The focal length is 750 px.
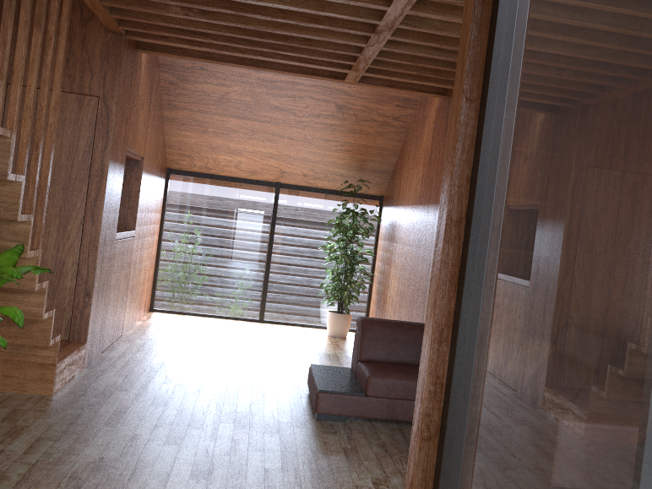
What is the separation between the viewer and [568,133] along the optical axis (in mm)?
1456

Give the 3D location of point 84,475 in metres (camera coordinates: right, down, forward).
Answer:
(-1.02, 0.98, 3.29)

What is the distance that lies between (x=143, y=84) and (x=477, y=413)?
16.2 feet

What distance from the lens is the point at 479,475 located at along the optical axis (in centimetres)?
177

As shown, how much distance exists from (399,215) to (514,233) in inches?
220

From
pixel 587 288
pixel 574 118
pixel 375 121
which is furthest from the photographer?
pixel 375 121

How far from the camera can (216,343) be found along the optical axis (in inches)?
267

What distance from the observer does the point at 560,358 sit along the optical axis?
1.38 metres

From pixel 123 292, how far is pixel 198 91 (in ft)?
6.54

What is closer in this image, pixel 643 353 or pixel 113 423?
pixel 643 353

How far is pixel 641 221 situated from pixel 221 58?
4.91 meters

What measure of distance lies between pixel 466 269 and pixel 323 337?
5898mm

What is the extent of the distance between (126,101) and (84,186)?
736 mm

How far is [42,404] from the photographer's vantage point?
427cm

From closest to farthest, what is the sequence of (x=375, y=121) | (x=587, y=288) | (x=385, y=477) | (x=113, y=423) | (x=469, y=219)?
1. (x=587, y=288)
2. (x=469, y=219)
3. (x=385, y=477)
4. (x=113, y=423)
5. (x=375, y=121)

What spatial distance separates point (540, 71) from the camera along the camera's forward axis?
1.66m

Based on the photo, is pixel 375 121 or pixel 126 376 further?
pixel 375 121

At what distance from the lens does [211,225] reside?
828cm

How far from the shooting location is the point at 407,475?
7.02 feet

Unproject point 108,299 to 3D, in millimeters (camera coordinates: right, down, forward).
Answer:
(-1643, 414, 5813)

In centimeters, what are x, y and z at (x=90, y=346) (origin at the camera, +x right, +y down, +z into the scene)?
(-164, 71, 539)

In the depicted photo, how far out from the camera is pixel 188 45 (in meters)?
5.24

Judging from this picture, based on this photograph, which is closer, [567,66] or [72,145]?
[567,66]
